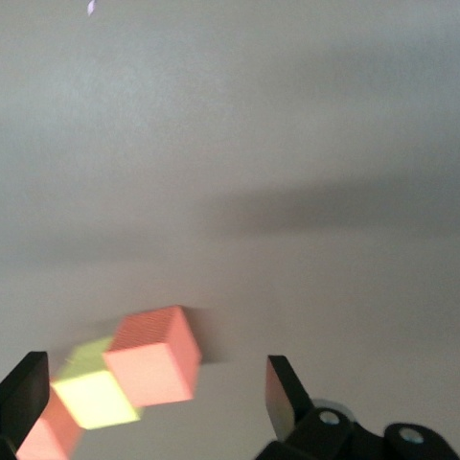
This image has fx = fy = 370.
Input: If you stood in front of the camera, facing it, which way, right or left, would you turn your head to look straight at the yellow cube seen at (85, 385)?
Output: right
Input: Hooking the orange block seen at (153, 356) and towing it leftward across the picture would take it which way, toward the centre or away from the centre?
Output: away from the centre
